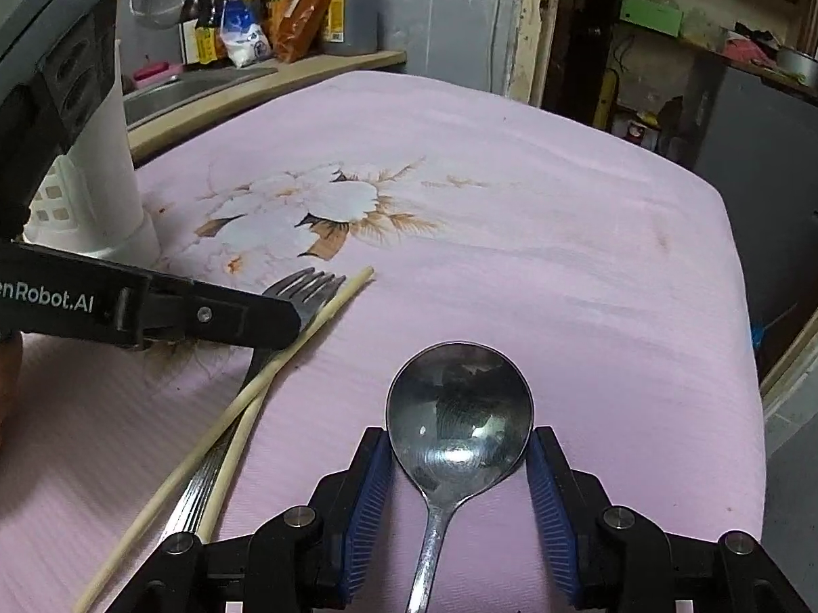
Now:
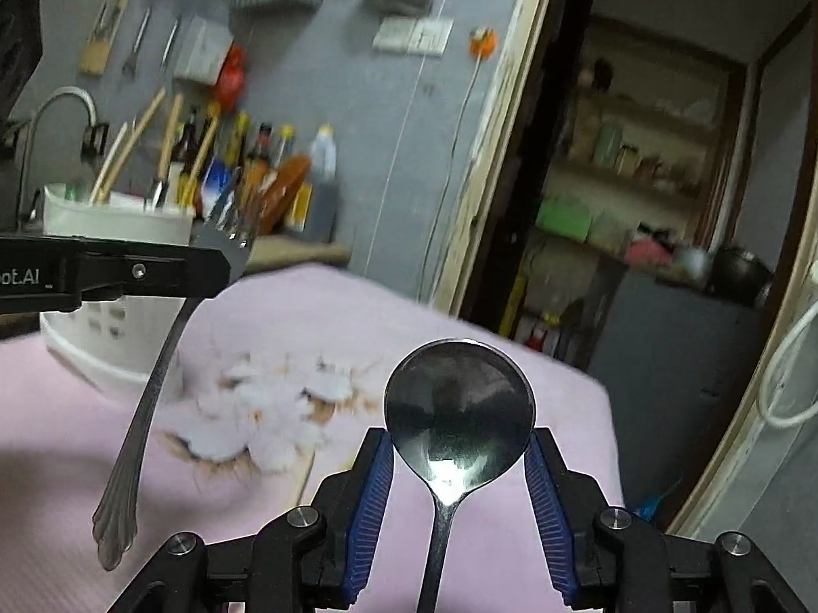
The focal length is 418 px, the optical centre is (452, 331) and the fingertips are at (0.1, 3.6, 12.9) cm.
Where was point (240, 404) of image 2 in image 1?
[217, 252]
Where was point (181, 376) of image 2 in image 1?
[157, 239]
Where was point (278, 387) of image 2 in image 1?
[274, 217]
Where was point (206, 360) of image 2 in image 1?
[194, 208]
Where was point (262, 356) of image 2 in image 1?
[265, 183]
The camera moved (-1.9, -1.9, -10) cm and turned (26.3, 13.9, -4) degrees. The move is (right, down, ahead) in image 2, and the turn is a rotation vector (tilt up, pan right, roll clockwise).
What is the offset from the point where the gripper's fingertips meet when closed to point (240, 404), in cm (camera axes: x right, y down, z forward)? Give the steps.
Same point in image 1: (217, 252)
Lens distortion: large, but it mostly cancels out here
Corrected for the turn = (217, 252) rotated by (-26.3, -13.9, 4) degrees = (55, 428)
Parallax in x = 55 − 240 = -185 px
Pixels from centre = 55 − 452 = -397 px
Depth = (focal length × move right − pixels from centre × move ahead) ÷ parallax = (418 × (-1.9) − (-397) × (-10)) ÷ (-185) = (-794.2 − 3970) ÷ (-185) = -4764.2 ÷ (-185) = 25.8 cm
Right of the camera ≈ -14.7 cm
Down from the camera ≈ 5.0 cm
From the fingertips = (right, down, depth) − fingertips = (-14.7, 5.0, 25.8) − (0.1, 3.6, 12.9) = (-14.8, 1.4, 12.9) cm
Between the fingers? no
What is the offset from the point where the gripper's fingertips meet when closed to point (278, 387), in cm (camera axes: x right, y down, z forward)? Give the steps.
Same point in image 1: (274, 217)
Lens distortion: large, but it mostly cancels out here
Corrected for the turn = (274, 217) rotated by (-26.3, -13.9, 4) degrees = (146, 394)
Parallax in x = 146 − 278 = -132 px
Pixels from centre = 146 − 452 = -306 px
Depth = (focal length × move right − pixels from centre × move ahead) ÷ parallax = (418 × (-1.9) − (-306) × (-10)) ÷ (-132) = (-794.2 − 3060) ÷ (-132) = -3854.2 ÷ (-132) = 29.2 cm
Right of the camera ≈ -13.0 cm
Down from the camera ≈ 4.2 cm
From the fingertips = (right, down, depth) − fingertips = (-13.0, 4.2, 29.2) − (0.1, 3.6, 12.9) = (-13.1, 0.6, 16.3) cm
Between the fingers? no
